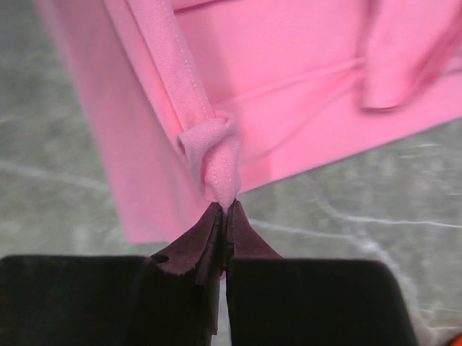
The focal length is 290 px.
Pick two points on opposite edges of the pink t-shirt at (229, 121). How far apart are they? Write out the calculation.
Actual size ≈ 30.0 cm
Edges: (89, 121), (448, 121)
Apparent size = 448 - 89 = 359 px
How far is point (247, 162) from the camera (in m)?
0.234
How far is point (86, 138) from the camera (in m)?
0.222
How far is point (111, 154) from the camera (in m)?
0.226
